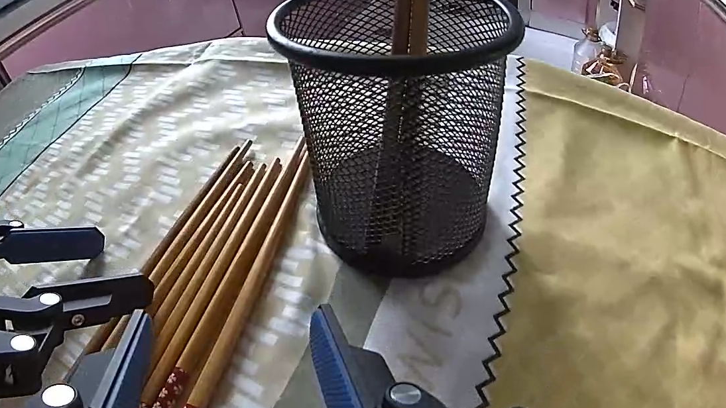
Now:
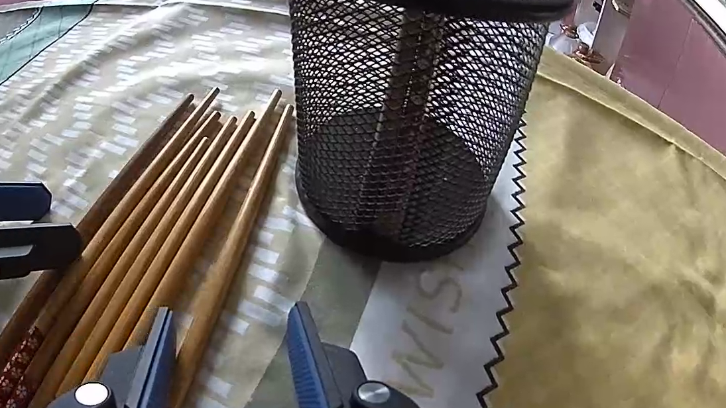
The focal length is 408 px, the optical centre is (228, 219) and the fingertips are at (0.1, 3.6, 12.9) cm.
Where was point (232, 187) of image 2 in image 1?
[264, 226]
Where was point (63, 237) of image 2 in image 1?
[138, 286]
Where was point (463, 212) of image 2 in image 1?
[459, 231]
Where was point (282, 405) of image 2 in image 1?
[308, 402]
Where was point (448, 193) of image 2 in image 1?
[442, 216]
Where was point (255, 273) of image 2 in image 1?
[281, 295]
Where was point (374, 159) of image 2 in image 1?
[376, 191]
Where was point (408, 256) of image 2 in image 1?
[414, 273]
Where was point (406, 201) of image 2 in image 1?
[401, 225]
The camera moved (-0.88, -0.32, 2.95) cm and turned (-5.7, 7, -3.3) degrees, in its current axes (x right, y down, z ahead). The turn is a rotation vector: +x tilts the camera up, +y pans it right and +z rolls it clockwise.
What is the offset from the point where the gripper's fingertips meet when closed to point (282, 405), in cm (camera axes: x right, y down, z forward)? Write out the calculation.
In image 1: (308, 402)
Lens distortion: significant, but it mostly cancels in the depth
With the camera's turn undone = (308, 402) rotated by (5.7, -7, 3.3) degrees = (246, 356)
Shift in y = 356 − 405 = -49 px
Pixels from centre = 356 − 219 = 137 px
Depth = (focal length × move down − pixels from centre × move ahead) ÷ shift = (408 × (-0.32) − 137 × 2.95) ÷ (-49) = (-130.56 − 404.15) ÷ (-49) = -534.71 ÷ (-49) = 10.9 cm
Right of the camera ≈ 1.6 cm
Down from the camera ≈ 5.4 cm
From the fingertips = (right, down, depth) − fingertips = (1.6, 5.4, 10.9) − (0.1, 3.6, 12.9) = (1.5, 1.8, -2.0) cm
Between the fingers? maybe
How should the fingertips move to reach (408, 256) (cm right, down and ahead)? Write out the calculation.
In image 1: (414, 273)
Lens distortion: significant, but it mostly cancels in the depth
With the camera's turn undone = (414, 273) rotated by (5.7, -7, 3.3) degrees = (353, 239)
Shift in x = 353 − 408 = -55 px
Pixels from centre = 353 − 228 = 125 px
Depth = (focal length × move right − pixels from centre × move ahead) ÷ shift = (408 × (-0.88) − 125 × 2.95) ÷ (-55) = (-359.04 − 368.75) ÷ (-55) = -727.79 ÷ (-55) = 13.2 cm
Right of the camera ≈ 6.3 cm
Down from the camera ≈ 1.3 cm
From the fingertips = (right, down, depth) − fingertips = (6.3, 1.3, 13.2) − (0.1, 3.6, 12.9) = (6.2, -2.3, 0.3) cm
Between the fingers? no
